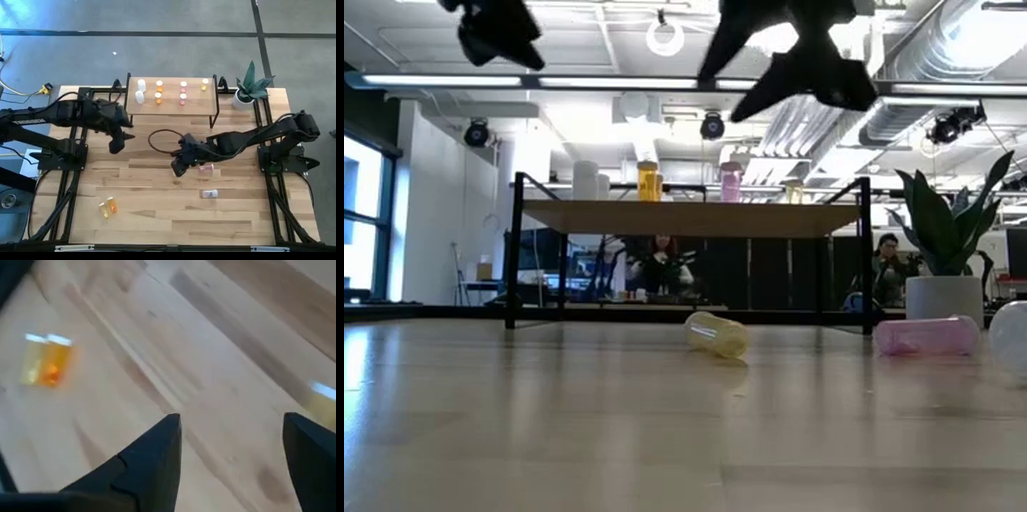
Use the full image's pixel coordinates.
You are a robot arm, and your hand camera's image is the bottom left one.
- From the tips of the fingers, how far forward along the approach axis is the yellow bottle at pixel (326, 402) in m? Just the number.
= 0.132
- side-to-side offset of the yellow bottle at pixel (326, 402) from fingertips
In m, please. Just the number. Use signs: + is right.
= +0.084
